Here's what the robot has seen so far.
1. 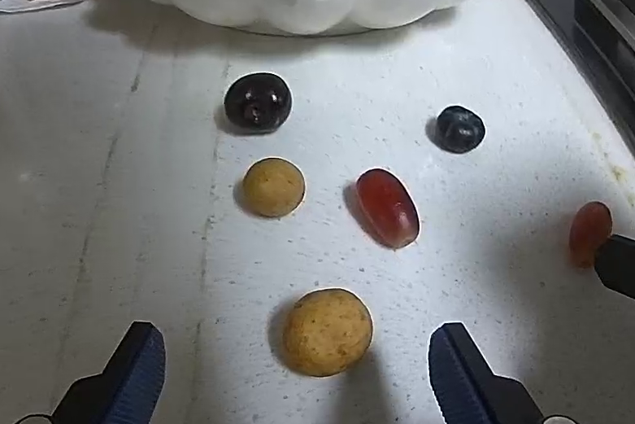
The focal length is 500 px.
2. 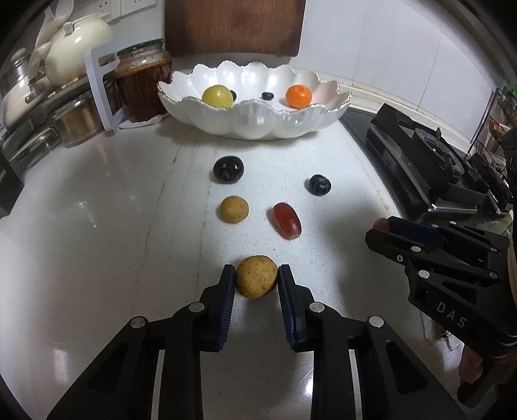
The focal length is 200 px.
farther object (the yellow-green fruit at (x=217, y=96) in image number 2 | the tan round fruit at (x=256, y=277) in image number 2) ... the yellow-green fruit
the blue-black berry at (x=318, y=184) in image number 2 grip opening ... 22 mm
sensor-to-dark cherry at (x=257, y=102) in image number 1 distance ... 206 mm
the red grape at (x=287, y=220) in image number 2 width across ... 18 mm
